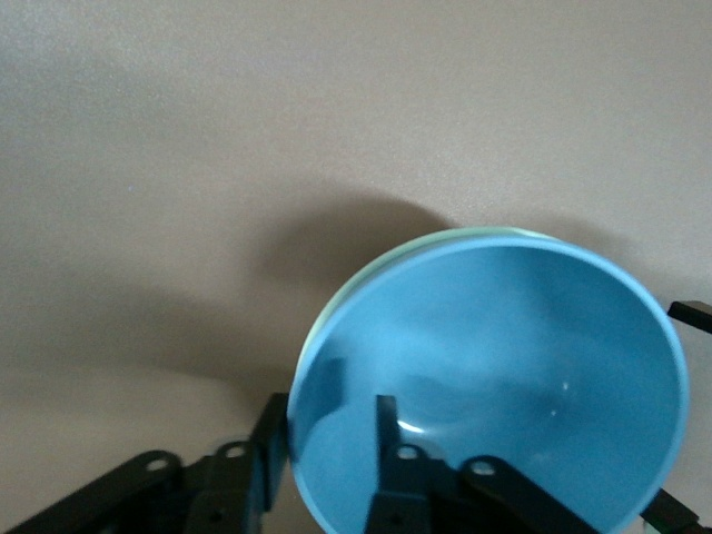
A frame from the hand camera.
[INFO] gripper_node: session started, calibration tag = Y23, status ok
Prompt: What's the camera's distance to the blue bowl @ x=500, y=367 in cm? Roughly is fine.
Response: roughly 20 centimetres

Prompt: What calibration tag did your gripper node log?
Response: The logged calibration tag is Y23.

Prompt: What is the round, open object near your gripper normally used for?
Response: It is a bowl, normally used for holding or serving food.

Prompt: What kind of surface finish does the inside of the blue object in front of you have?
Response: Smooth and slightly shiny

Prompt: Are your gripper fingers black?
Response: Yes, they are black.

